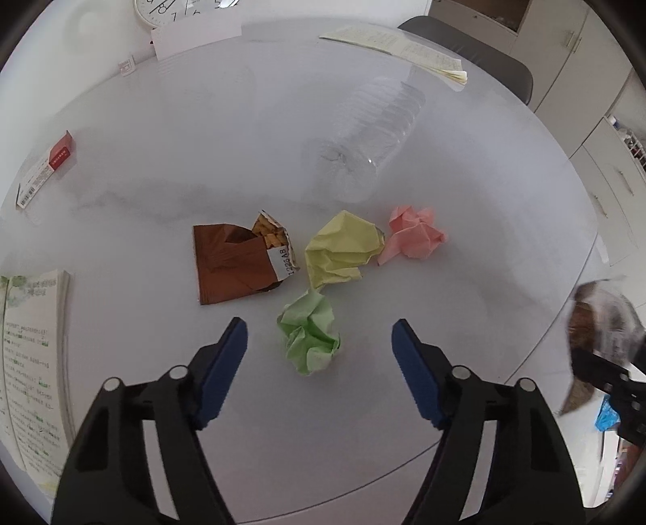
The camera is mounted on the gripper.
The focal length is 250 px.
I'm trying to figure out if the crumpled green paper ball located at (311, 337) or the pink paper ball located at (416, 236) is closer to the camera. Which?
The crumpled green paper ball, by the look of it.
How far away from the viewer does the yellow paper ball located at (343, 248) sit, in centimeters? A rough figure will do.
About 15 cm from the camera.
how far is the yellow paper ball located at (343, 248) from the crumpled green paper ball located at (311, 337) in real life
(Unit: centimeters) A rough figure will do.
Straight line: 6 cm.
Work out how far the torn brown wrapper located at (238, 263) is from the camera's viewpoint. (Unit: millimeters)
145 mm or so.
